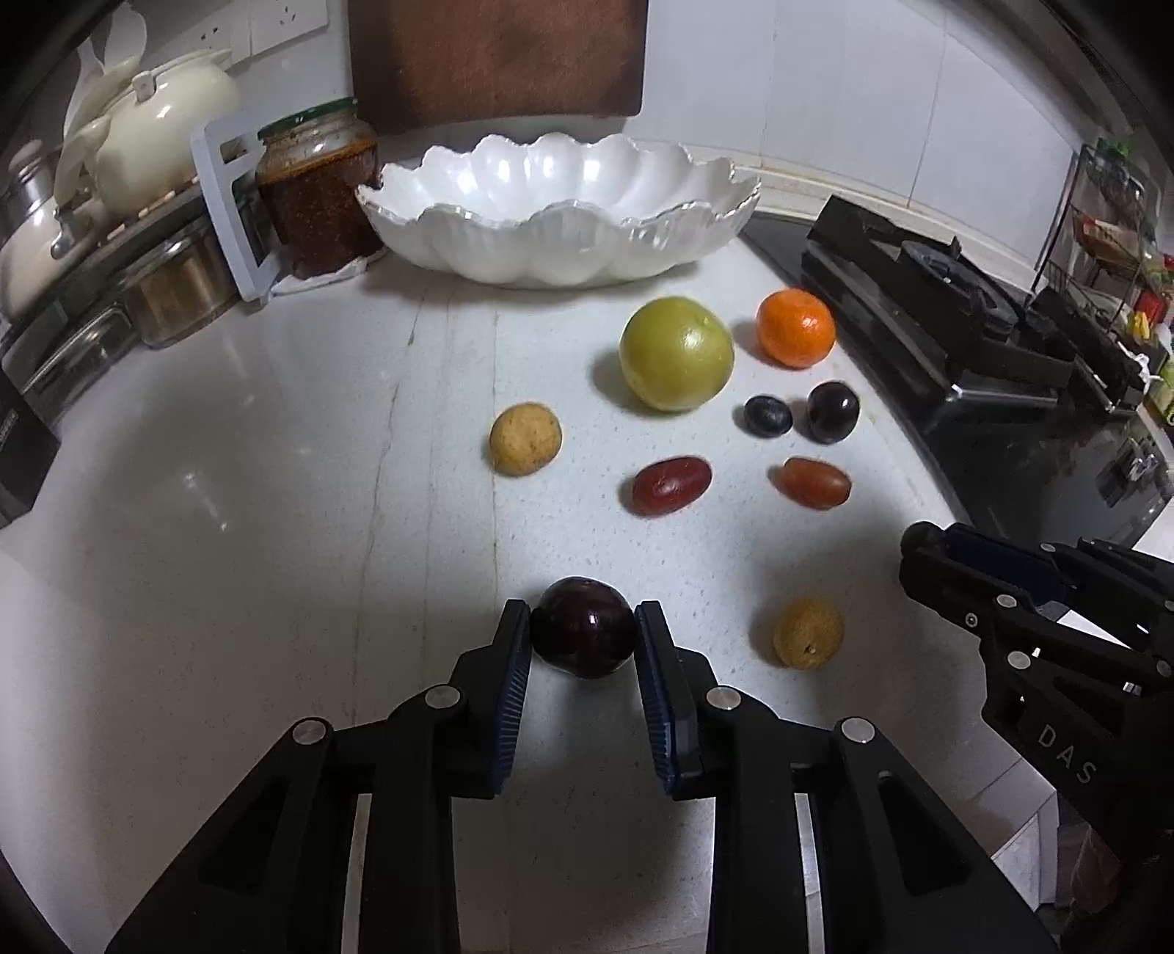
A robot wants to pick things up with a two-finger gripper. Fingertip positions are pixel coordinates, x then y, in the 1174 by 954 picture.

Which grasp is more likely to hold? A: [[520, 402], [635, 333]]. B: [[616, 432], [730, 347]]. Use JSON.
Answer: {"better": "B", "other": "slips"}

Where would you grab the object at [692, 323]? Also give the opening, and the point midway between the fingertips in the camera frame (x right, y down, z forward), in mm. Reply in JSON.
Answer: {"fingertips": [[594, 362], [752, 395]], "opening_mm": 70, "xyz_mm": [40, -52, 186]}

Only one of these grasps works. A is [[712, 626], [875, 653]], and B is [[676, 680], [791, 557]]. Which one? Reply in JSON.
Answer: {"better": "A", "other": "misses"}

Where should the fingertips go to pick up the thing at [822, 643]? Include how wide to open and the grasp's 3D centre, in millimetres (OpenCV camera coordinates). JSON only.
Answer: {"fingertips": [[762, 587], [834, 693]], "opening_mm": 44, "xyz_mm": [71, 46, 129]}

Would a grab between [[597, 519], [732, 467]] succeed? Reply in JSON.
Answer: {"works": true}

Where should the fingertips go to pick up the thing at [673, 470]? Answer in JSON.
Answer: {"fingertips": [[646, 456], [698, 534]]}

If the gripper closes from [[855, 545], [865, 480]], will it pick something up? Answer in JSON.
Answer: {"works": false, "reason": "slips"}

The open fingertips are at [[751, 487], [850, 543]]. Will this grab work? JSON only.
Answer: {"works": false, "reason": "misses"}

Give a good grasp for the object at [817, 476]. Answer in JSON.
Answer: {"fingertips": [[763, 462], [858, 514]]}

